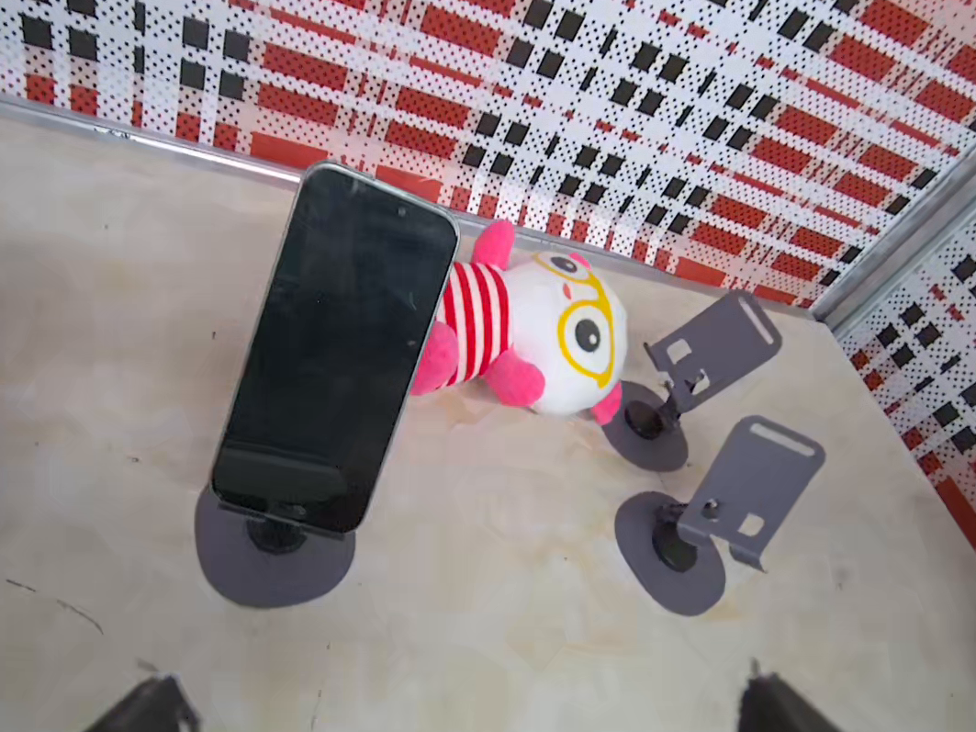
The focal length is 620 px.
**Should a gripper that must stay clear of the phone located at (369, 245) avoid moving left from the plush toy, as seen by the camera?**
yes

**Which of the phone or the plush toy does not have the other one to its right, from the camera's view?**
the plush toy

